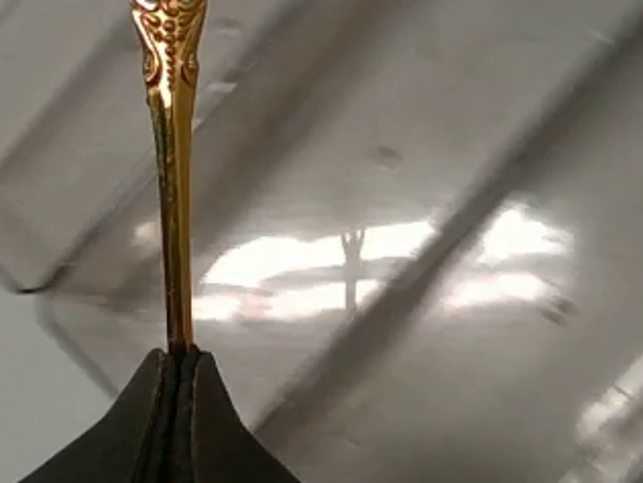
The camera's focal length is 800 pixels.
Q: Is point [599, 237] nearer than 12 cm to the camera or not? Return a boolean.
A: False
